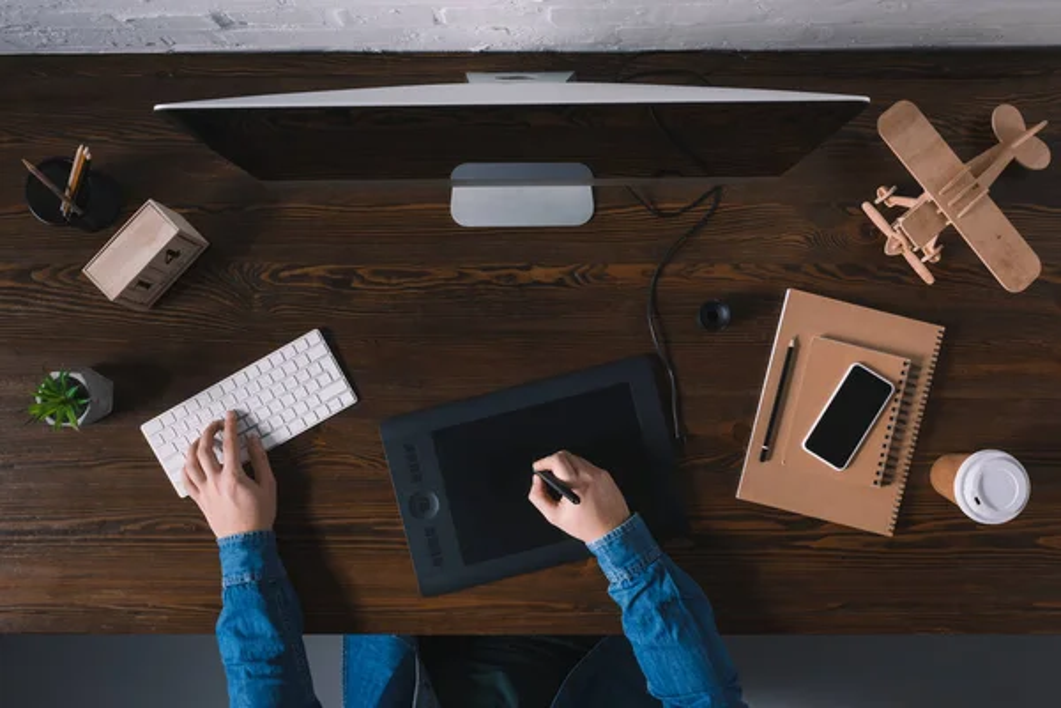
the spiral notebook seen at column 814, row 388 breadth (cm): 20
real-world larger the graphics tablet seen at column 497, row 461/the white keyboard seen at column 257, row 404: graphics tablet
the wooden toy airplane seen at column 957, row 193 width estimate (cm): 27
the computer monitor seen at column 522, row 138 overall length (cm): 74
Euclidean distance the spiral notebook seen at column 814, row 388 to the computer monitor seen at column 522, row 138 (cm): 48
